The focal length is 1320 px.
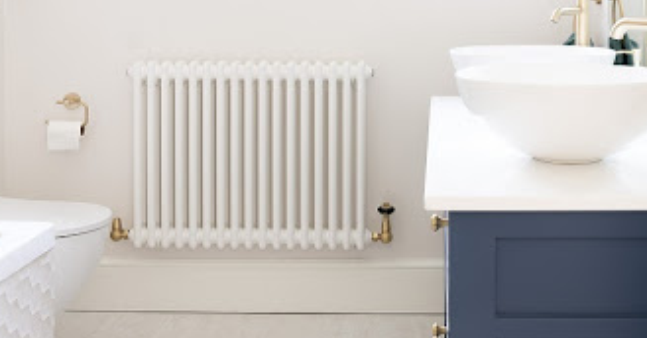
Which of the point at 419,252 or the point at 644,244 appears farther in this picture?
the point at 419,252

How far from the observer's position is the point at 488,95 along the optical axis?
2.04 meters

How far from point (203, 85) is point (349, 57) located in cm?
45

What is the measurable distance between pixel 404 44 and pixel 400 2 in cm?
13

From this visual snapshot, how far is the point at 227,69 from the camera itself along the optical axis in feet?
13.1

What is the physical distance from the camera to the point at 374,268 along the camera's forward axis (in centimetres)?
409

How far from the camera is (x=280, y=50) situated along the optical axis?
407 centimetres

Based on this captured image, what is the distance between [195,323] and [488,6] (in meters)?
1.31

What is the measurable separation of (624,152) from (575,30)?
4.64 ft

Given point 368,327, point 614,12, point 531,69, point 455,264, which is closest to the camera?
point 455,264

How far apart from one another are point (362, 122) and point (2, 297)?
178 centimetres

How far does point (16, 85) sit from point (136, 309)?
801 mm

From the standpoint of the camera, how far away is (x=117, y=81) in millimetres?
4136

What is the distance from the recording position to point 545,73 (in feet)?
7.99

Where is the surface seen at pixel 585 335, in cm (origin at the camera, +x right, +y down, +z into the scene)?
(37, 23, 184)

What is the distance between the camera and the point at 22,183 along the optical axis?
4.23 m

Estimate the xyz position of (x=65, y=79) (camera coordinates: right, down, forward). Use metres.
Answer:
(-0.81, -0.28, 4.17)

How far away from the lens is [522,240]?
184 cm

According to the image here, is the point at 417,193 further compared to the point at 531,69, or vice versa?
the point at 417,193

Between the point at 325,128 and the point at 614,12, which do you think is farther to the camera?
the point at 325,128

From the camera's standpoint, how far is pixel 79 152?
4177 millimetres

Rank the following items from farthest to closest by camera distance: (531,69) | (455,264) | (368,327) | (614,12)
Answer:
1. (368,327)
2. (614,12)
3. (531,69)
4. (455,264)

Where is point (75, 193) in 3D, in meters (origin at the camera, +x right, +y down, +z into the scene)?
(-0.78, 0.08, 4.20)
